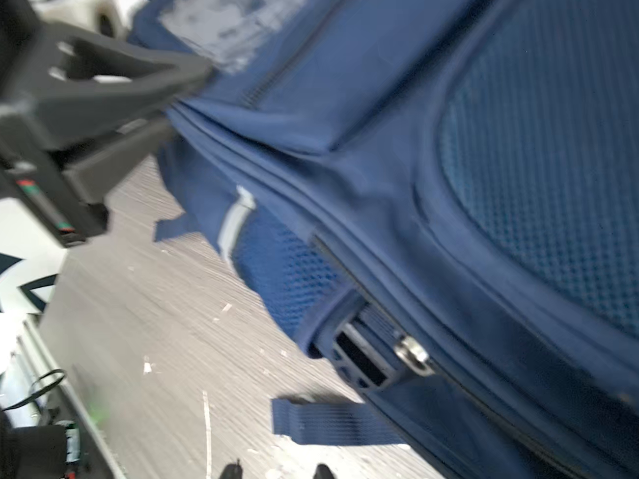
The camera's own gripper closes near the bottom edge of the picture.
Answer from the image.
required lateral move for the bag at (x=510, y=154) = right
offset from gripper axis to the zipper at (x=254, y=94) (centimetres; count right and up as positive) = -1, 9
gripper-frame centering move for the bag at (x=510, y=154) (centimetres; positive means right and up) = 7, 8
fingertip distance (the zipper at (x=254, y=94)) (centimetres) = 13
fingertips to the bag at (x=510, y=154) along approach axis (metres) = 0.04
